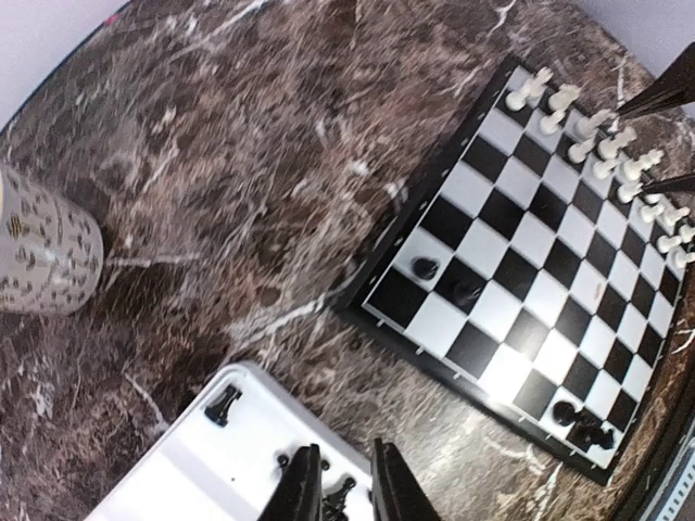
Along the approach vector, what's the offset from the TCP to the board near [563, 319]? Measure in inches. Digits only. 5.8
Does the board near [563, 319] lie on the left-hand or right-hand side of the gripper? right
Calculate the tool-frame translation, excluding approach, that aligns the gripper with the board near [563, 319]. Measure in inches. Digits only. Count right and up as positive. [6.6, -2.1]
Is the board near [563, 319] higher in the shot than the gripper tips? yes
